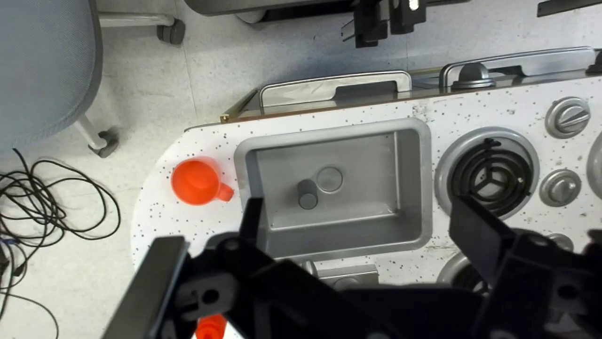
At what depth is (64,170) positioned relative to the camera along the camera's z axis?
40.41 inches

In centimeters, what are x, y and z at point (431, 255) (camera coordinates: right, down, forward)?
(17.9, 11.8, 47.1)

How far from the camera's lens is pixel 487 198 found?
0.440 meters

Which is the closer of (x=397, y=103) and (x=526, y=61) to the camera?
(x=397, y=103)

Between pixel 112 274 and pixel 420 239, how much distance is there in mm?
1049

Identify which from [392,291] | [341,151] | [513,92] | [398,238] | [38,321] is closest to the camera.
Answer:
[392,291]

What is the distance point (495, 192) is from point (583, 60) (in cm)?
27.0

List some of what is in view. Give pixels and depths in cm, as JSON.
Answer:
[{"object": "red cup", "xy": [194, 181], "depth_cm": 45.0}, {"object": "small dark grey cylinder", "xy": [309, 194], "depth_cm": 50.2}, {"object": "sink", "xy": [425, 188], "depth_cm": 44.4}]

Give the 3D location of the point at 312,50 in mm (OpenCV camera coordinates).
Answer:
(33, -320, 924)

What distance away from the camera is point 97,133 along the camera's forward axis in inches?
37.52

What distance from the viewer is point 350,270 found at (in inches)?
18.68

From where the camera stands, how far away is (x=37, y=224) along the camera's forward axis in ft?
3.527

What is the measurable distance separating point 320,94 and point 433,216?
24.6 centimetres

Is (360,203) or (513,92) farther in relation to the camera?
(360,203)

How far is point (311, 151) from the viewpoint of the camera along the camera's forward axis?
51.2cm

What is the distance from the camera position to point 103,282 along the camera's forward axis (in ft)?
3.718

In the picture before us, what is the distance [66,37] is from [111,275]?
0.874m

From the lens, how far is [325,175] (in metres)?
0.522
